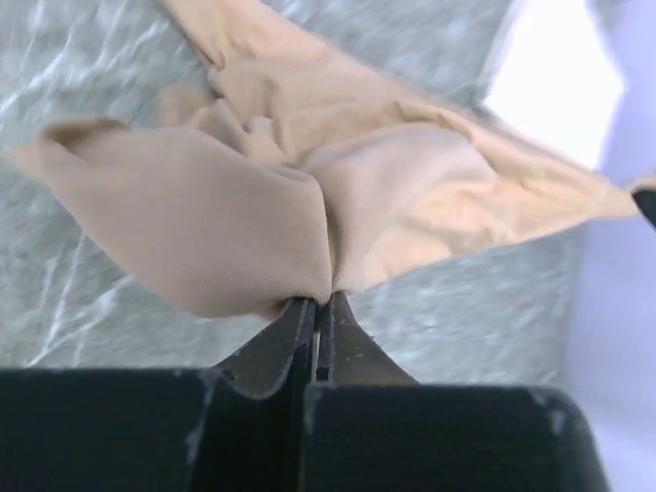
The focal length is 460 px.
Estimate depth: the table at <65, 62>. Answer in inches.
I'd estimate 11.7 inches.
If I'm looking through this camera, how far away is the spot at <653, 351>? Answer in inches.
About 27.0 inches.
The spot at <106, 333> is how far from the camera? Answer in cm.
33.7 centimetres or so.
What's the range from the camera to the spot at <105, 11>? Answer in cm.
Approximately 30.5 centimetres.
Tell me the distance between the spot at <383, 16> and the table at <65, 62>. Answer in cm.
Best guess: 28.5 centimetres.
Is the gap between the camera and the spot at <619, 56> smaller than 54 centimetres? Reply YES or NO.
NO
